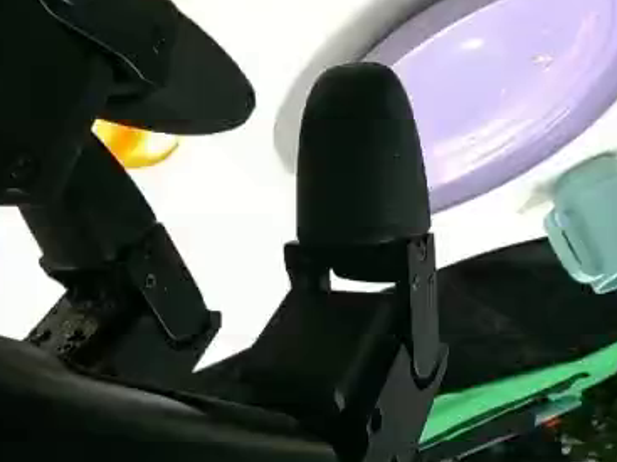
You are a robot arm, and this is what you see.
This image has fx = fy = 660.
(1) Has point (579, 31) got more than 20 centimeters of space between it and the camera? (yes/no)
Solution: Yes
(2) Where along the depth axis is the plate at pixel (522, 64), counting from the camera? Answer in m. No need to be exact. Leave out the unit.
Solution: 0.35
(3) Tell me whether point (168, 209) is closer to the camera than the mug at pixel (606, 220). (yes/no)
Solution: Yes
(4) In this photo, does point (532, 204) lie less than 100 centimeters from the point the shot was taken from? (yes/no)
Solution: Yes
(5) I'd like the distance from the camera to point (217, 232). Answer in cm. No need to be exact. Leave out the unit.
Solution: 39
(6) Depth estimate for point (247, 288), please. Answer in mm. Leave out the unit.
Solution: 492
